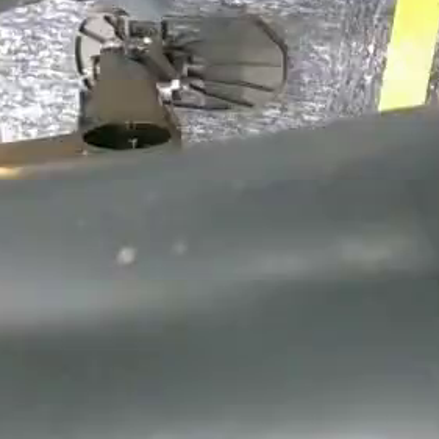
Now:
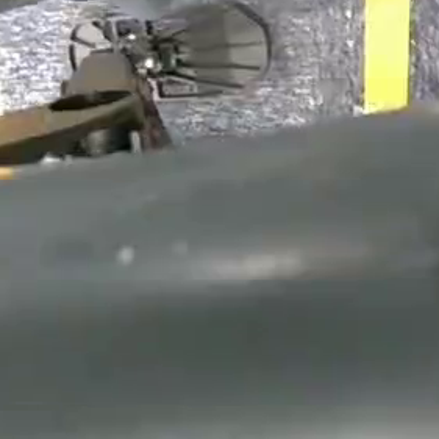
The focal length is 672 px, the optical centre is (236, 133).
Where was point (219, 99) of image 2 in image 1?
[225, 114]
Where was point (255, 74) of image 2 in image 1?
[266, 94]
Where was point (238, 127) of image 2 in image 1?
[240, 145]
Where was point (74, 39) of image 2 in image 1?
[82, 32]
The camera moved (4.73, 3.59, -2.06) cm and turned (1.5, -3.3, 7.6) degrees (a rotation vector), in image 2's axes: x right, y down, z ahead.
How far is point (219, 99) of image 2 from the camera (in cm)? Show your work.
In image 1: (225, 114)
Lens distortion: small
Without the rotation = (225, 114) rotated by (-1.5, 3.3, -7.6) degrees = (262, 131)
Shift in x = 262 - 219 = 43 px
Pixels from centre = 262 - 236 = 26 px
Depth = (focal length * move right - pixels from centre * move ahead) / shift = (672 * 4.73 - 26 * (-2.06)) / 43 = (3178.56 - (-53.56)) / 43 = 3232.12 / 43 = 75.2 cm
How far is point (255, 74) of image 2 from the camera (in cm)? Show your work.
In image 1: (266, 94)
Lens distortion: small
Without the rotation = (266, 94) rotated by (-1.5, 3.3, -7.6) degrees = (300, 105)
Shift in x = 300 - 255 = 45 px
Pixels from centre = 300 - 236 = 64 px
Depth = (focal length * move right - pixels from centre * move ahead) / shift = (672 * 4.73 - 64 * (-2.06)) / 45 = (3178.56 - (-131.84)) / 45 = 3310.4 / 45 = 73.6 cm
